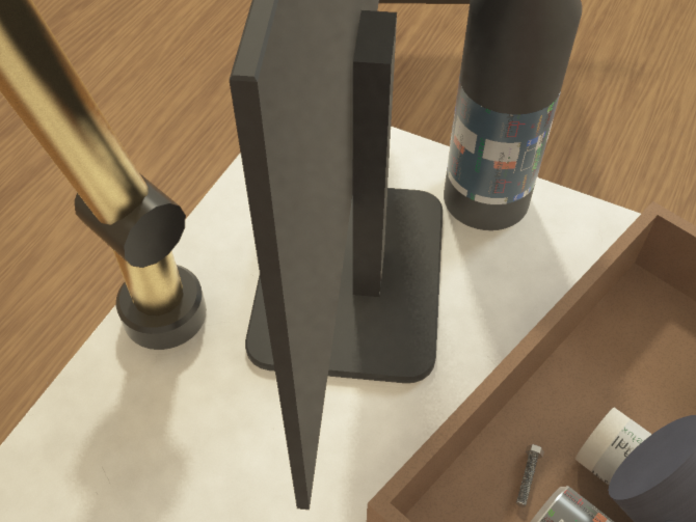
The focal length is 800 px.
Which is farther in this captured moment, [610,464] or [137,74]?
[137,74]

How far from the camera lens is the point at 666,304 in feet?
2.43

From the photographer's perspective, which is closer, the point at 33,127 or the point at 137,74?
the point at 33,127

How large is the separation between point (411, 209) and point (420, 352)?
165 mm

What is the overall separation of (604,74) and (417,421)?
1.54 metres

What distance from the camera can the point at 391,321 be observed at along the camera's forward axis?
72.3 cm

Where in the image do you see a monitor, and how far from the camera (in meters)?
(308, 183), 0.351 meters

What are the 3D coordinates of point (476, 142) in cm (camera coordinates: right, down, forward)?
(11.4, -10.5, 71.3)

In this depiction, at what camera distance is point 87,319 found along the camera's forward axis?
155.5 cm

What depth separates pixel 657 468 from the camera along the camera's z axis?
51.9 cm

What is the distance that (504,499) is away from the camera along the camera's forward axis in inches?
24.85

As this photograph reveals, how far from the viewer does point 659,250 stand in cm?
73.7

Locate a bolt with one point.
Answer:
(529, 473)

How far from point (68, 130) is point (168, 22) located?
1.73m

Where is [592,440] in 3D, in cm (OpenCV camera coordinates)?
(18.7, 13.7, 61.2)

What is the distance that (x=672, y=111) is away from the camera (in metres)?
1.90

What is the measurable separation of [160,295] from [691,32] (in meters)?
1.85

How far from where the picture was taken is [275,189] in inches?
10.47

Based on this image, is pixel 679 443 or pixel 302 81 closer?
pixel 302 81
